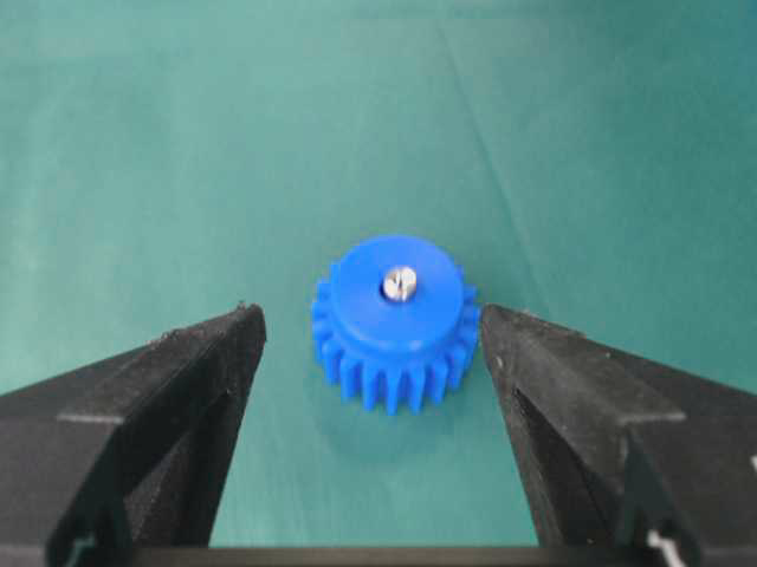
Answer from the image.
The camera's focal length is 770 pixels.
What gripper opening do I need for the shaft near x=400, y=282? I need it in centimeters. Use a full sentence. In reality, the shaft near x=400, y=282 is 1.2 cm wide.
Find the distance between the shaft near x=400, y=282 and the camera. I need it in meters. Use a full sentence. From where the picture was taken, the shaft near x=400, y=282 is about 0.275 m away.
